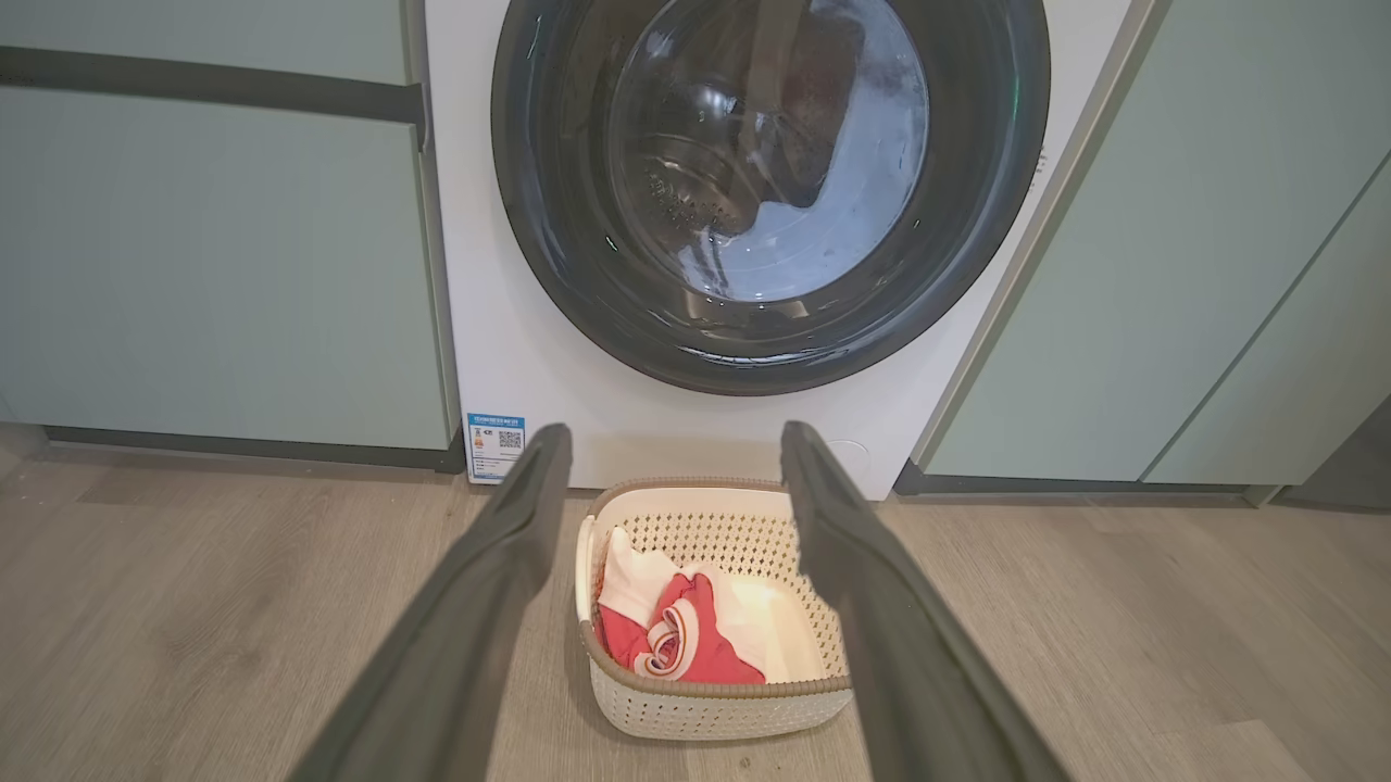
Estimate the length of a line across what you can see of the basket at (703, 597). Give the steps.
Physical size ≈ 25.1 cm
Endpoints: (682, 480), (730, 738)
Size in pixels = √((730 − 682)² + (738 − 480)²) = 262 px
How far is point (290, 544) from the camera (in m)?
0.636
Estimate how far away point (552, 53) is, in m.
0.420
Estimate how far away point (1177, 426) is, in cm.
80.2
